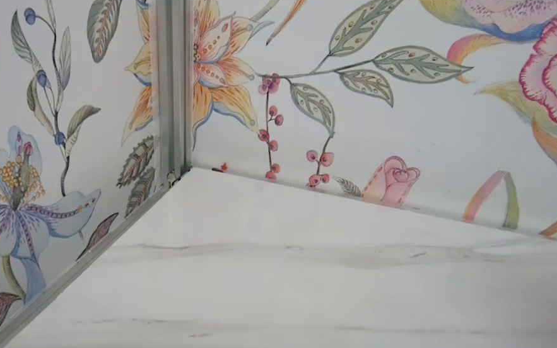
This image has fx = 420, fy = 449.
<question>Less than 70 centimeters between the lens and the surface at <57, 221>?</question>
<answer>yes</answer>
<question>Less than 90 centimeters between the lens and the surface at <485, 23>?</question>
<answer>yes</answer>
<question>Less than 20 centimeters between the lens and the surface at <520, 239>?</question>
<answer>no</answer>
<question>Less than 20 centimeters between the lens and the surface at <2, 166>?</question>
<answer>no</answer>
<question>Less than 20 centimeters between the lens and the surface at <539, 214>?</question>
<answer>no</answer>
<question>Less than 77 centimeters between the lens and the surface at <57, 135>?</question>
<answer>yes</answer>
